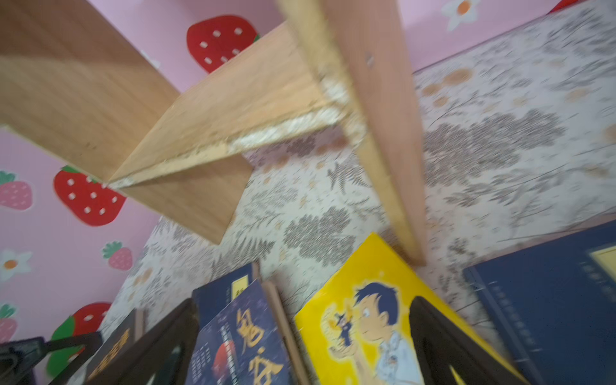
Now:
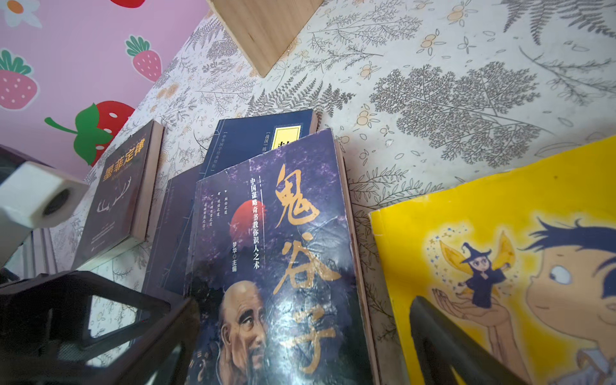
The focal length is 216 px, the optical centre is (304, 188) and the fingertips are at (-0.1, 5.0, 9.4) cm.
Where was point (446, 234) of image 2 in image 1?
[327, 312]
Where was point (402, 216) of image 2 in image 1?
[309, 311]
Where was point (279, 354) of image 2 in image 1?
out of view
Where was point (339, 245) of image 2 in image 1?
[276, 347]
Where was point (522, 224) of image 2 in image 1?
[351, 293]
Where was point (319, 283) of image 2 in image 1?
[273, 377]
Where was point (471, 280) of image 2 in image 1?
[341, 333]
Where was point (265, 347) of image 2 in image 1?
out of view
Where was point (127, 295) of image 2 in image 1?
out of view
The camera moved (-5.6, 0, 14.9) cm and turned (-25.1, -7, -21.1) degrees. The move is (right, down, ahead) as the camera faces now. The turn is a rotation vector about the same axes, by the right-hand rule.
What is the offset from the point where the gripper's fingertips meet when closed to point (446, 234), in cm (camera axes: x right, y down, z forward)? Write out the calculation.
Match in image 1: (327, 312)
Lens distortion: small
Corrected for the turn = (327, 312) rotated by (25.1, 7, 21.1) degrees = (324, 213)
Disparity in x = 324 - 446 = -122 px
Pixels from centre = 324 - 304 = 20 px
Depth = (focal length × move right - pixels from centre × move ahead) / disparity = (216 × (-5.6) - 20 × 14.9) / (-122) = (-1209.6 - 298) / (-122) = -1507.6 / (-122) = 12.4 cm
Right of the camera = (x - centre x) × depth / focal length = (446 - 304) × 12.4 / 216 = 8.2 cm
Down from the camera = (y - centre y) × depth / focal length = (234 - 188) × 12.4 / 216 = 2.6 cm
From the fingertips = (right, down, depth) - fingertips = (8.2, 2.6, 12.4) - (-0.1, 5.0, 9.4) = (8.3, -2.4, 3.0) cm
Between the fingers? no
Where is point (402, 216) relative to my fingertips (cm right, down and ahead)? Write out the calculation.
Match in image 1: (309, 311)
Lens distortion: small
Corrected for the turn = (309, 311) rotated by (25.1, 7, 21.1) degrees = (310, 206)
Disparity in x = 310 - 402 = -92 px
Pixels from centre = 310 - 304 = 6 px
Depth = (focal length × move right - pixels from centre × move ahead) / disparity = (216 × (-5.6) - 6 × 14.9) / (-92) = (-1209.6 - 89.4) / (-92) = -1299 / (-92) = 14.1 cm
Right of the camera = (x - centre x) × depth / focal length = (402 - 304) × 14.1 / 216 = 6.4 cm
Down from the camera = (y - centre y) × depth / focal length = (216 - 188) × 14.1 / 216 = 1.8 cm
From the fingertips = (right, down, depth) - fingertips = (6.4, 1.8, 14.1) - (-0.1, 5.0, 9.4) = (6.5, -3.2, 4.7) cm
Between the fingers? no
